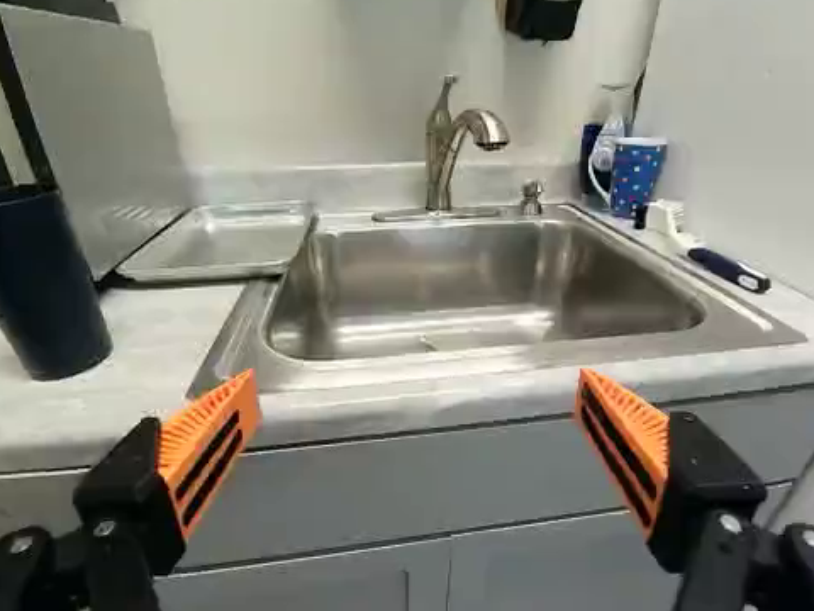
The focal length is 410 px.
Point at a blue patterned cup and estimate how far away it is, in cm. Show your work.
Location: (641, 155)
Edges: (631, 216), (642, 137)
Apparent size = sqrt((642 - 631)**2 + (216 - 137)**2) = 80 px
True size ~ 14.6 cm
Distance = focal length * true size / apparent size = 410 * 14.6 / 80 = 74.8 cm
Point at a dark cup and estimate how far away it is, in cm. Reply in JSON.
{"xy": [12, 240], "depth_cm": 31.9}
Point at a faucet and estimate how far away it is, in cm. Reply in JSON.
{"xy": [484, 124], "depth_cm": 56.8}
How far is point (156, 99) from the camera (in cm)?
66.8
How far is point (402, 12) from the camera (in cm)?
74.9
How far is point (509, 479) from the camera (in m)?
0.426
